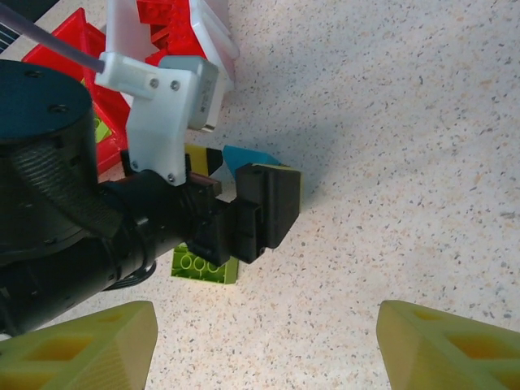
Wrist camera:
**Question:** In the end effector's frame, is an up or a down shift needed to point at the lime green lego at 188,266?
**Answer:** Down.

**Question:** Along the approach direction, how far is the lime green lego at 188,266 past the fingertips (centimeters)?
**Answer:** ~17.5 centimeters.

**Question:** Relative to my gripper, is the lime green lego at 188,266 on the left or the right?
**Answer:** Left.

